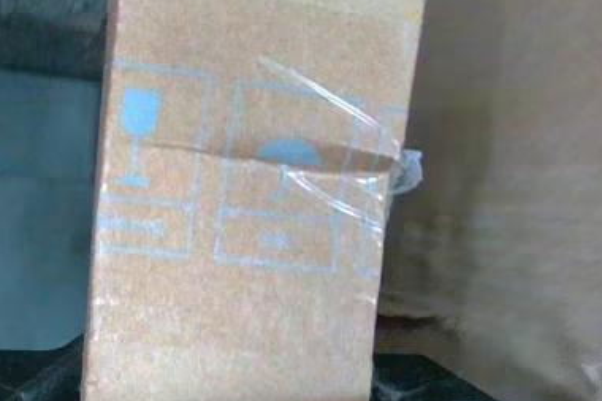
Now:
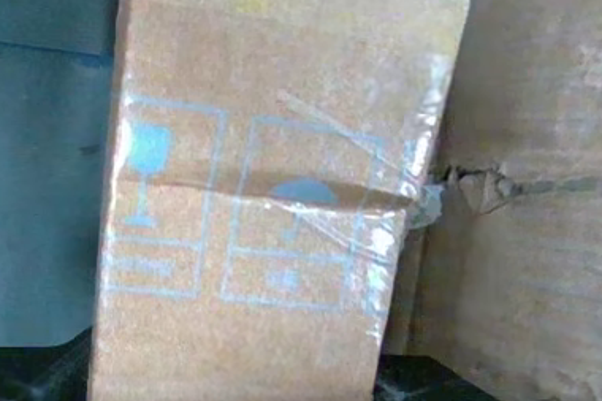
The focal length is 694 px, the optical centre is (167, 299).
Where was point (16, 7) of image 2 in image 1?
[17, 141]
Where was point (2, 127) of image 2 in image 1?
[4, 232]
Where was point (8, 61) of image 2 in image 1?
[10, 179]
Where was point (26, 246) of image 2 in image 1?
[24, 328]
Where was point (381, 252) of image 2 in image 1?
moved
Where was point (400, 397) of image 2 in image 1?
on the gripper
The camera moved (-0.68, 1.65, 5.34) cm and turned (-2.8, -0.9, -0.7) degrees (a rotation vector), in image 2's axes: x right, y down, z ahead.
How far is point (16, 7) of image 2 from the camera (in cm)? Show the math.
Match in image 1: (17, 141)
Lens distortion: small
With the camera's turn undone = (17, 141) rotated by (2.8, 0.9, 0.7) degrees = (29, 104)
Disparity in y = 104 - 7 = 97 px
Pixels from centre = 104 - 299 = -195 px
Depth = (focal length * move down - pixels from centre * move ahead) / disparity = (694 * 1.65 - (-195) * 5.34) / 97 = (1145.1 - (-1041.3)) / 97 = 2186.4 / 97 = 22.5 cm
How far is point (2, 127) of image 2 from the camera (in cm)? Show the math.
Match in image 1: (4, 232)
Lens distortion: small
With the camera's turn undone = (4, 232) rotated by (2.8, 0.9, 0.7) degrees = (16, 196)
Disparity in y = 196 - 127 = 69 px
Pixels from centre = 196 - 299 = -103 px
Depth = (focal length * move down - pixels from centre * move ahead) / disparity = (694 * 1.65 - (-103) * 5.34) / 69 = (1145.1 - (-550.02)) / 69 = 1695.12 / 69 = 24.6 cm
